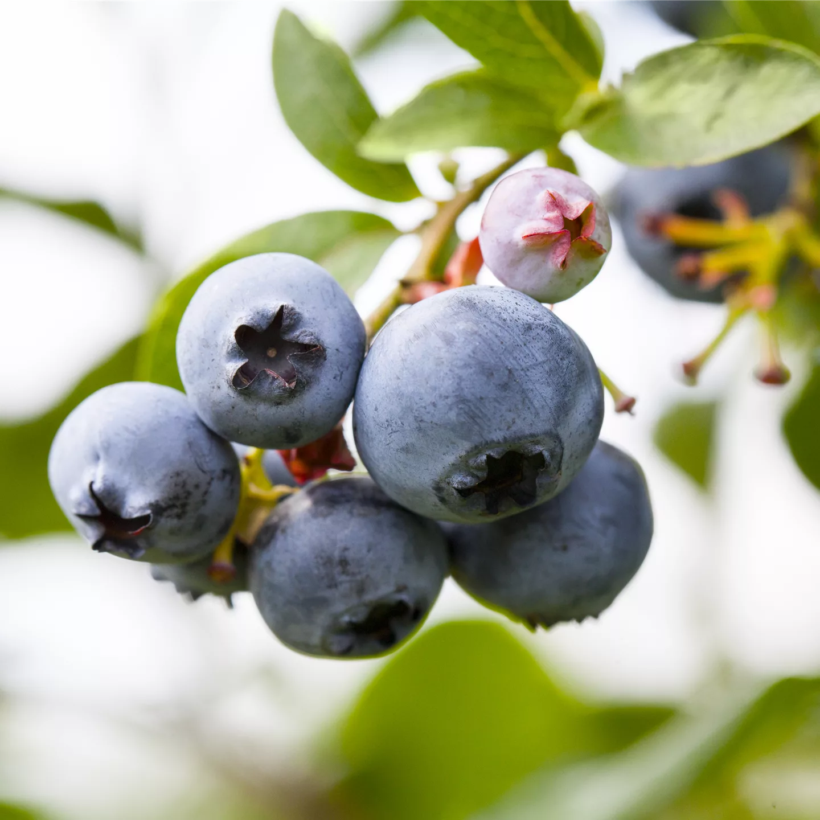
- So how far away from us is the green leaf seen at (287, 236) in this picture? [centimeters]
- Approximately 11.0 centimeters.
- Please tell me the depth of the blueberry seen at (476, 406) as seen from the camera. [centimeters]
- Estimated at 8.5 centimeters.
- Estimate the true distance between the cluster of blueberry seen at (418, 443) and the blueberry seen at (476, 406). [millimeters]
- 4 millimeters
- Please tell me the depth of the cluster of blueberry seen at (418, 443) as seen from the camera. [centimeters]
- Looks like 8.6 centimeters.
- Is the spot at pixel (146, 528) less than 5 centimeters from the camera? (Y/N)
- N.
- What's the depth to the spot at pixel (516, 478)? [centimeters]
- The spot at pixel (516, 478) sits about 8.8 centimeters away.
